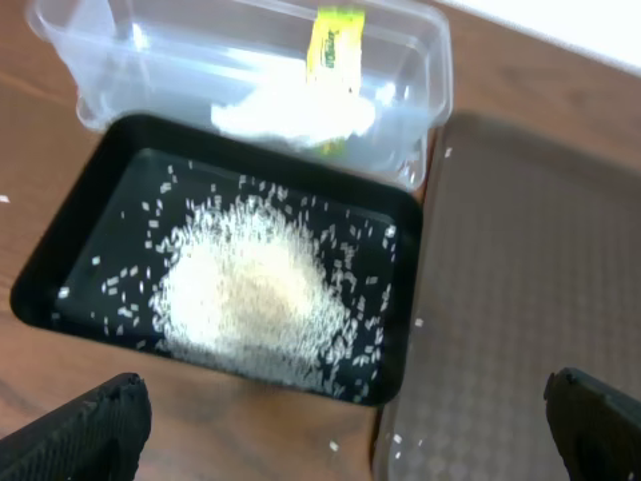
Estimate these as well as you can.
1. What left-right shift would put the TCP in line with the black tray at pixel (x=150, y=151)?
0.174 m left
2. Would the gripper still be short of the black tray at pixel (x=150, y=151) after advancing 0.59 m in the direction it points?
no
